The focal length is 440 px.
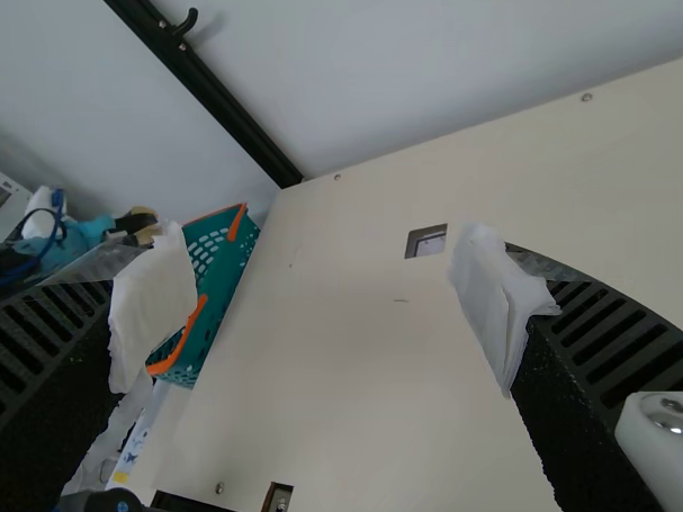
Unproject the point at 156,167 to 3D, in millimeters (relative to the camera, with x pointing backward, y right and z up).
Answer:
(-1092, -455, 219)

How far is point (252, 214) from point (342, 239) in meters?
0.420

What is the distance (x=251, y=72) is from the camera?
80.4 centimetres

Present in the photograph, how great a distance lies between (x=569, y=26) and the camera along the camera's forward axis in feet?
1.987

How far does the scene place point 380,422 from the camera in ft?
1.659

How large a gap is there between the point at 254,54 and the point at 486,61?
39.3cm

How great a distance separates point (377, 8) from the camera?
65.9cm

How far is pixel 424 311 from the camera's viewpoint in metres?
0.562

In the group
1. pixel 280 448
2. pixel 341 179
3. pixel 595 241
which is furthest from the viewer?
pixel 341 179

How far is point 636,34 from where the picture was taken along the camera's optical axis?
59.1 centimetres

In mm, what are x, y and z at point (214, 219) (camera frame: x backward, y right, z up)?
(-1005, -288, 81)

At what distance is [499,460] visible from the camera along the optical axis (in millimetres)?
411

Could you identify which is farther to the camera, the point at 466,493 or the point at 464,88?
the point at 464,88

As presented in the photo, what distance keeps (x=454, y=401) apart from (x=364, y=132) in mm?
548

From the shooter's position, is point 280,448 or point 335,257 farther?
point 335,257

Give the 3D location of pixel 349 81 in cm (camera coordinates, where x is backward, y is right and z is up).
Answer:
(-76.7, 1.4, 30.4)

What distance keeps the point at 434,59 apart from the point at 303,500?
0.651 m

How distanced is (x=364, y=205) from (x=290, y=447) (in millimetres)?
401

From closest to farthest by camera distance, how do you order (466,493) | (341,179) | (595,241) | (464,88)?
(466,493) < (595,241) < (464,88) < (341,179)

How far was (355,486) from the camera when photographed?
18.81 inches

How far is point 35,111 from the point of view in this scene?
40.91 inches

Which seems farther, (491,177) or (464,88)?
(464,88)

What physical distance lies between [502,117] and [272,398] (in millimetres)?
549
